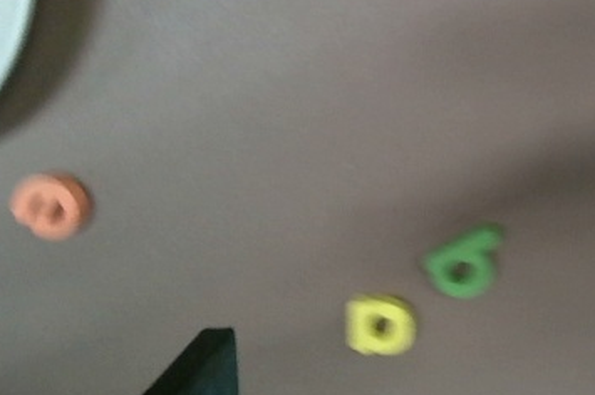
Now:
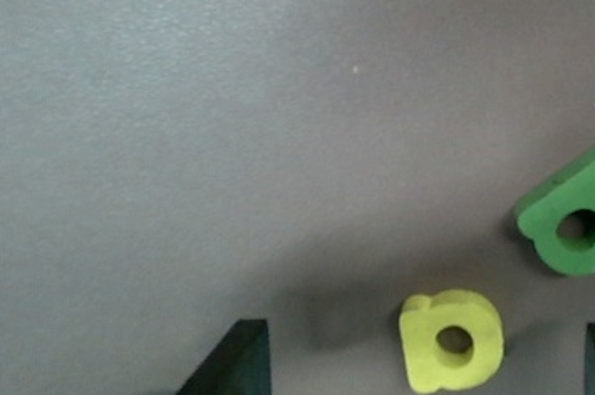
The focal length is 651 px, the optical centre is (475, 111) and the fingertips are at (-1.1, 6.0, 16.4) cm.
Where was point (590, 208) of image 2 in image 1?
[467, 261]
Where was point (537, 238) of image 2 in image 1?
[434, 273]
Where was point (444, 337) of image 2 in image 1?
[376, 322]
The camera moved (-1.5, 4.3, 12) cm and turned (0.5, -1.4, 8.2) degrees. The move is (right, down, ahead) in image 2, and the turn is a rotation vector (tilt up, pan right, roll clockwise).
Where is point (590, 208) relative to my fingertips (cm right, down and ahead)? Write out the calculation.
In image 1: (467, 261)
Lens distortion: small
Without the rotation = (467, 261) rotated by (-0.5, 1.4, -8.2) degrees = (505, 266)
Parallax in x = 505 − 590 = -85 px
Pixels from centre = 505 − 475 = 30 px
Depth = (focal length × move right − pixels from centre × move ahead) / parallax = (651 × (-1.5) − 30 × 12) / (-85) = (-976.5 − 360) / (-85) = -1336.5 / (-85) = 15.7 cm
Right of the camera = (x − centre x) × depth / focal length = (590 − 475) × 15.7 / 651 = 2.8 cm
Down from the camera = (y − centre y) × depth / focal length = (208 − 111) × 15.7 / 651 = 2.3 cm
From the fingertips = (right, down, depth) − fingertips = (2.8, 2.3, 15.7) − (-1.1, 6.0, 16.4) = (3.9, -3.7, -0.7) cm
Is that point where the fingertips would close? no
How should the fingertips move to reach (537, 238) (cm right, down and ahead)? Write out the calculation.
In image 1: (434, 273)
Lens distortion: small
Without the rotation = (434, 273) rotated by (-0.5, 1.4, -8.2) degrees = (474, 282)
Parallax in x = 474 − 537 = -63 px
Pixels from centre = 474 − 475 = -1 px
Depth = (focal length × move right − pixels from centre × move ahead) / parallax = (651 × (-1.5) − (-1) × 12) / (-63) = (-976.5 − (-12)) / (-63) = -964.5 / (-63) = 15.3 cm
Right of the camera = (x − centre x) × depth / focal length = (537 − 475) × 15.3 / 651 = 1.5 cm
Down from the camera = (y − centre y) × depth / focal length = (238 − 111) × 15.3 / 651 = 3.0 cm
From the fingertips = (right, down, depth) − fingertips = (1.5, 3.0, 15.3) − (-1.1, 6.0, 16.4) = (2.6, -3.0, -1.1) cm
Is that point where the fingertips would close? no
